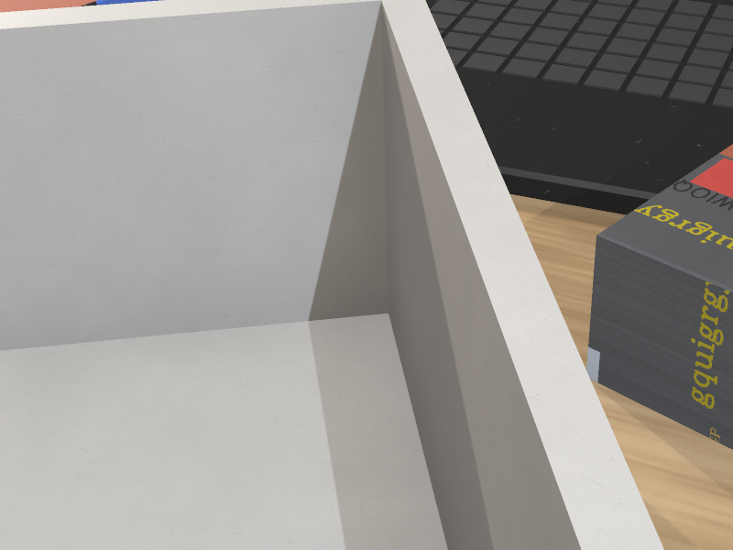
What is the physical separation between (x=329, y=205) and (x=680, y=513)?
0.151 metres

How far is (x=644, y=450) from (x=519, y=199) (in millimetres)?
158

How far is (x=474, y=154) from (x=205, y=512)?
0.140 meters

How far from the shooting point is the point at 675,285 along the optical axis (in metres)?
0.417

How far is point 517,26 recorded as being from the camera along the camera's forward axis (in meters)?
0.675

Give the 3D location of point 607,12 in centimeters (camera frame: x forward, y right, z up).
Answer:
(68.6, 11.9, 13.0)

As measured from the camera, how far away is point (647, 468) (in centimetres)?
42.3

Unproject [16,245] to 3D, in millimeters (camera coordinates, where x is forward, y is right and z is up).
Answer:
(457, -115, 10)

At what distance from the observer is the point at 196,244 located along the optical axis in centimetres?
46.6

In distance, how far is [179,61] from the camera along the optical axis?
430 mm

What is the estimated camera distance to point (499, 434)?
29.3cm

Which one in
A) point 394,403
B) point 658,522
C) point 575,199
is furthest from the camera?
point 575,199

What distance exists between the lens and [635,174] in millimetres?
551

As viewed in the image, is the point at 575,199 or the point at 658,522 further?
the point at 575,199

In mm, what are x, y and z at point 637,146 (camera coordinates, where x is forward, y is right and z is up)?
(571, 111, 53)

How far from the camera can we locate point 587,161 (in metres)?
0.561

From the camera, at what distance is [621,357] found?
44.5 centimetres

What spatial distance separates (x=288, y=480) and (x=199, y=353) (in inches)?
2.91

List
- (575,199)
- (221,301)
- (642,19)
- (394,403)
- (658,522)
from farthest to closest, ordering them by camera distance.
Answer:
(642,19), (575,199), (221,301), (394,403), (658,522)

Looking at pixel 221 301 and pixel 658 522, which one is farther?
pixel 221 301

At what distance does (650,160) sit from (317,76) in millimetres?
179

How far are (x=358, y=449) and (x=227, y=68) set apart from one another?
12.5cm

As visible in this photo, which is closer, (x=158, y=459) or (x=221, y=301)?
(x=158, y=459)
